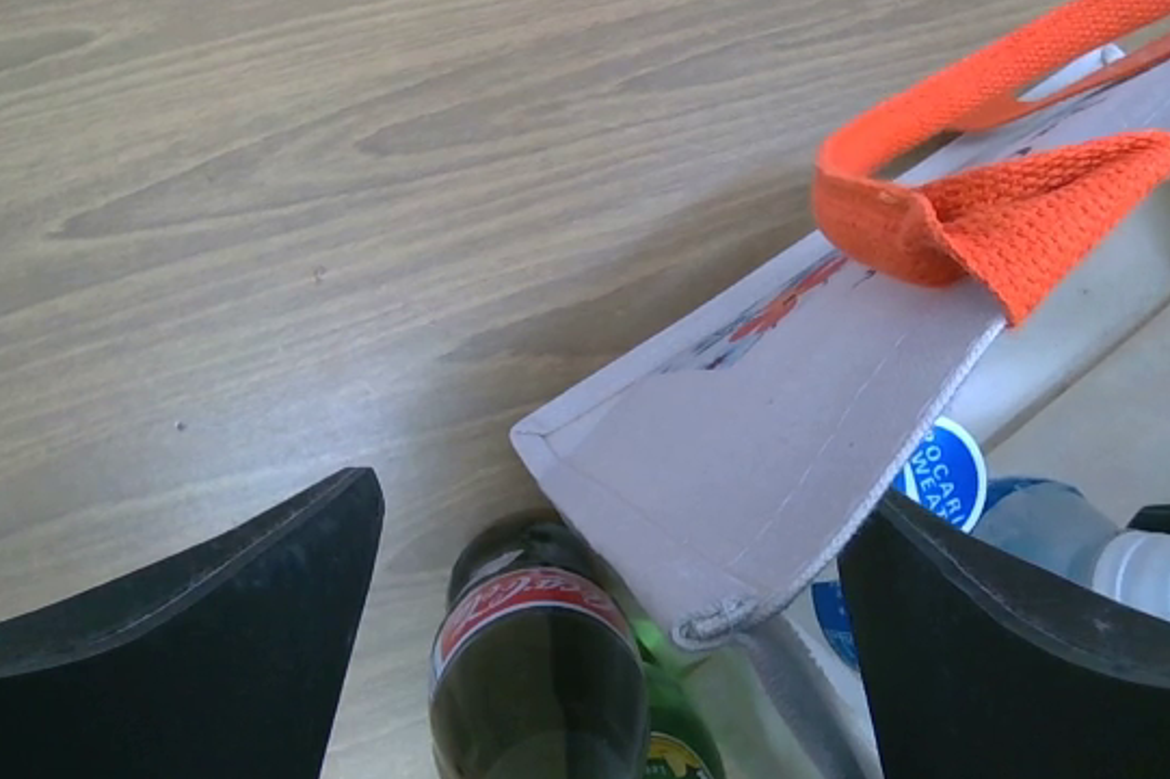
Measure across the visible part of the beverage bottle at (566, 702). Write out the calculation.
Physical span ≈ 5.2 cm
Edges: (430, 708), (644, 699)
Apparent span = √((644 − 430)² + (708 − 699)²) = 214 px
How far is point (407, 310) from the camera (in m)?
0.352
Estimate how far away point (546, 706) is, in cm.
18.1
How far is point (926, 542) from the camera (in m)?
0.105
